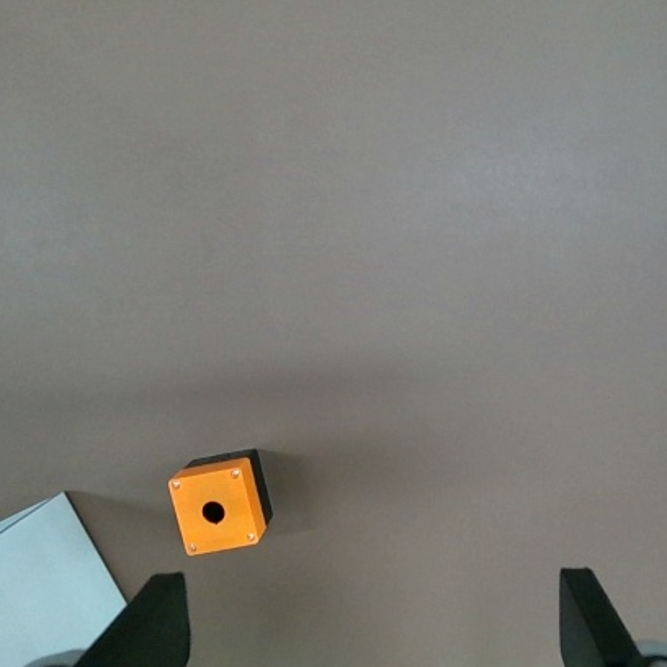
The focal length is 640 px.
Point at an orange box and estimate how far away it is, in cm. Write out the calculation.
Position in the image: (221, 502)
Opposite edges: (177, 514), (265, 492)
Size in pixels = sqrt((265 - 177)**2 + (514 - 492)**2) = 91 px
Real size ~ 8.5 cm
Distance = focal length * real size / size in pixels = 640 * 8.5 / 91 = 59.8 cm
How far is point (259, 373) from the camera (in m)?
0.638
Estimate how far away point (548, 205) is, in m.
0.610
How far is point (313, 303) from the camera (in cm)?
62.7
